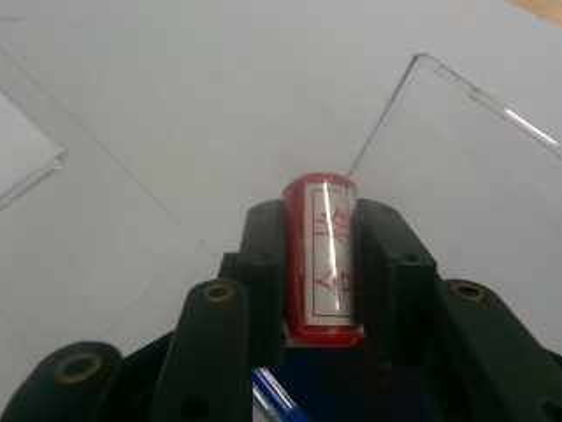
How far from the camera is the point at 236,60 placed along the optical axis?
264 mm

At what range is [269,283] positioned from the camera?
77mm

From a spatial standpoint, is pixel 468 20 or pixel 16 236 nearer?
pixel 16 236

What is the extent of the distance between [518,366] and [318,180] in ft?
0.216

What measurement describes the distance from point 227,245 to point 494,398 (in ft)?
0.536

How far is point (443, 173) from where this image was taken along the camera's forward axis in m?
0.222

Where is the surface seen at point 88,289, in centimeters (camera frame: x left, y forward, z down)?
(9.6, 19.2, 3.9)

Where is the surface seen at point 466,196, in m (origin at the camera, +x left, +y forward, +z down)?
(-0.106, 0.216, -0.009)

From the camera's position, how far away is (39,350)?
179 mm

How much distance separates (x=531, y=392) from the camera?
0.048m

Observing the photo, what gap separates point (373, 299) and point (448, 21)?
0.897ft

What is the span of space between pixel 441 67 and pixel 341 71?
0.228 feet

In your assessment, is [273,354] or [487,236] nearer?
[273,354]

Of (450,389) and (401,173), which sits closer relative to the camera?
(450,389)

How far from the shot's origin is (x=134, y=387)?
0.063 metres

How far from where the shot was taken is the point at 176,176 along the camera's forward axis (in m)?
0.222

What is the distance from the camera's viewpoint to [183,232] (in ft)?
0.675

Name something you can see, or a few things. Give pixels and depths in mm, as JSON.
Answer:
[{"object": "case", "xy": [511, 185], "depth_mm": 219}]
